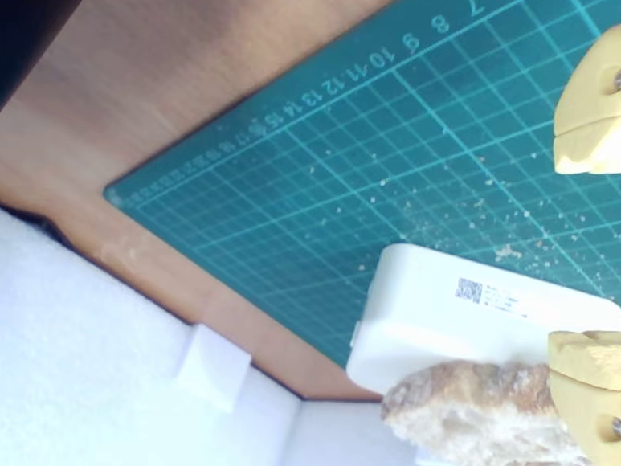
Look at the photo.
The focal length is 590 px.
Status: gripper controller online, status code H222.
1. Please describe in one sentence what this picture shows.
A piece of bread rests against a white, rounded object bearing a printed label on a green gridded mat scattered with crumbs, with two pale yellow gripper fingers at the right edge.
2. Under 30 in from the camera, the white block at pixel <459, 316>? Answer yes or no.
Yes
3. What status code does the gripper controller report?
Status code H222
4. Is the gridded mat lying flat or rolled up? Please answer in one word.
Flat
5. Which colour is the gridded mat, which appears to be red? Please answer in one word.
Green
